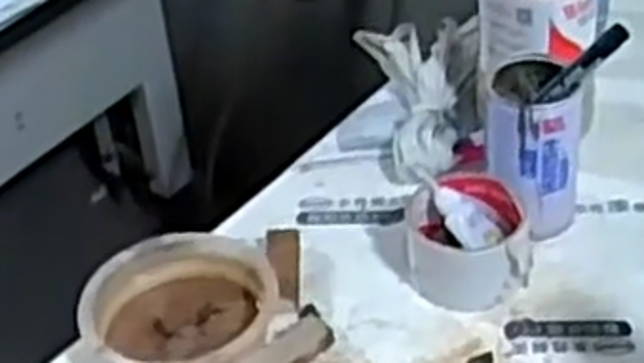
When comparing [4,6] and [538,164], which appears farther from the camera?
[4,6]

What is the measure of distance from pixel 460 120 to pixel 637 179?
142 mm

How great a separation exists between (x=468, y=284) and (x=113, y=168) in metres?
1.448

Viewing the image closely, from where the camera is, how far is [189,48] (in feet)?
6.585

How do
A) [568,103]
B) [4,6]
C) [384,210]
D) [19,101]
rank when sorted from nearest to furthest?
1. [568,103]
2. [384,210]
3. [4,6]
4. [19,101]

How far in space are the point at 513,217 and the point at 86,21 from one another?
1130 millimetres

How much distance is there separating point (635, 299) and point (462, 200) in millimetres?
133

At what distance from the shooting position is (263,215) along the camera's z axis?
0.905 meters

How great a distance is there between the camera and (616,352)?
77.5 centimetres

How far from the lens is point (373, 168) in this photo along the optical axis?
0.927m

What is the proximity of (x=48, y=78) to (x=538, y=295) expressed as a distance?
113.5 cm

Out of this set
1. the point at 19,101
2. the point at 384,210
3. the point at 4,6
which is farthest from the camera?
the point at 19,101

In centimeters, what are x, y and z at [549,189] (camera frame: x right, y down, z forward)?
(15.6, 0.5, 82.4)

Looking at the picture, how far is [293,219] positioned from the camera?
35.14 inches

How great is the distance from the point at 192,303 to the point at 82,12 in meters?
1.051

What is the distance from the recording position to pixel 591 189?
89.0 cm

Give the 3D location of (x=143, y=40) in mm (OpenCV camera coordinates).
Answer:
(-285, -224, 1908)

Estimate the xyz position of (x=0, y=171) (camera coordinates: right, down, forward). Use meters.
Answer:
(-0.474, -0.014, 1.767)

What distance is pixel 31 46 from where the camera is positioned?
1717 mm

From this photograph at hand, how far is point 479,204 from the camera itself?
2.732ft

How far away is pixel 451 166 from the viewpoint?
88.5 centimetres

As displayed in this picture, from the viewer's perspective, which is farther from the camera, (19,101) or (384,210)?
(19,101)
